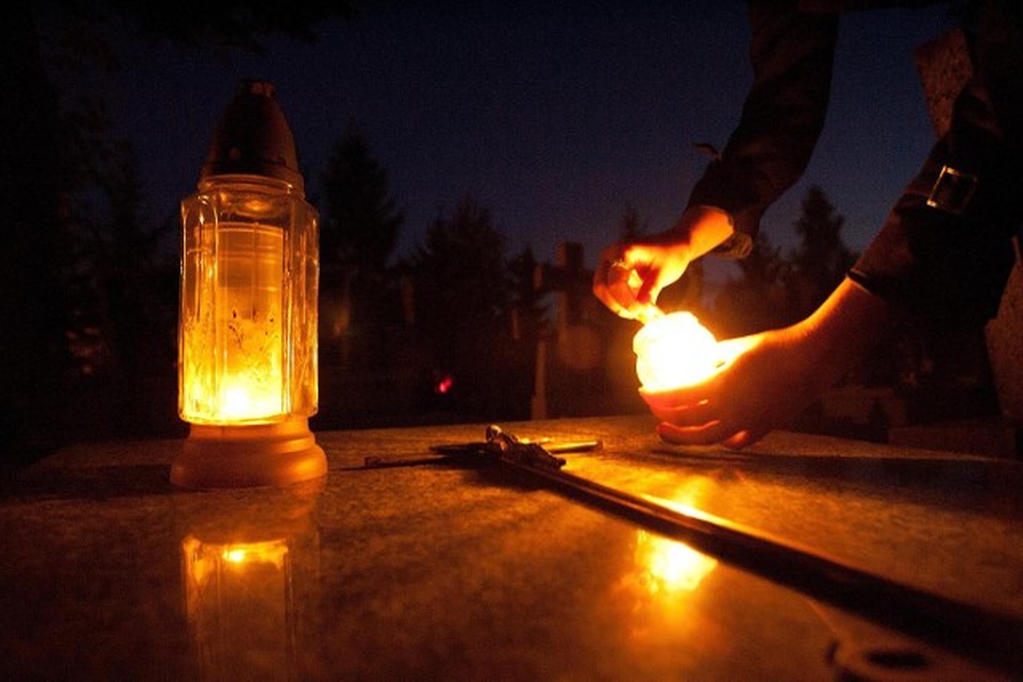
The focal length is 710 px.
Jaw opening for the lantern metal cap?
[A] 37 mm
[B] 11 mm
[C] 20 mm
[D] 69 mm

[D]

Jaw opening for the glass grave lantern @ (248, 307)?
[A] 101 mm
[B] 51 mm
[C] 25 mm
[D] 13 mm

[A]

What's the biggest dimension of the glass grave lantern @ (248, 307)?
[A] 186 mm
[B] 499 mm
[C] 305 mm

[C]

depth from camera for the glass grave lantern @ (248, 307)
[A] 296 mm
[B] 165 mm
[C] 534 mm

[C]

